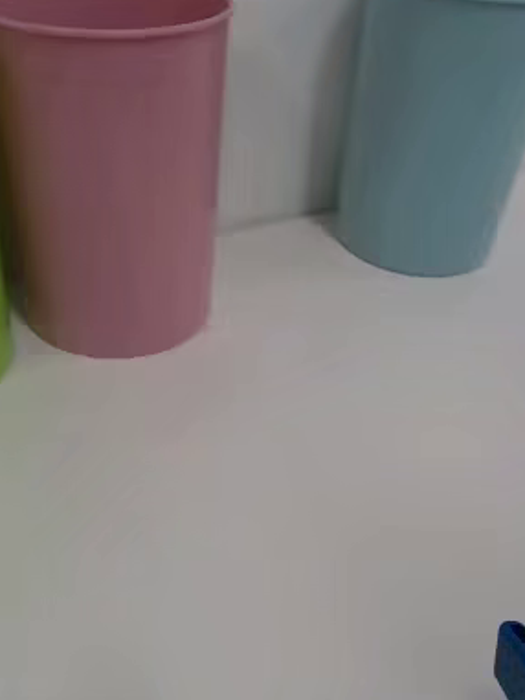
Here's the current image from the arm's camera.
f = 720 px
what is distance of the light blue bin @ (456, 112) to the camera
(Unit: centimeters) It's roughly 58.9 centimeters from the lens.
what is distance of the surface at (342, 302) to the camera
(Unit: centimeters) It's roughly 63.0 centimeters from the lens.
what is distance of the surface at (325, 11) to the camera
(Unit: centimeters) It's roughly 64.1 centimeters from the lens.
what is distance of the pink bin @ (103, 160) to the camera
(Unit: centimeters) It's roughly 45.2 centimeters from the lens.
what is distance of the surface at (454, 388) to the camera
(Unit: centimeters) It's roughly 53.7 centimeters from the lens.
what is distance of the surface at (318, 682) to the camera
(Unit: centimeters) It's roughly 33.2 centimeters from the lens.
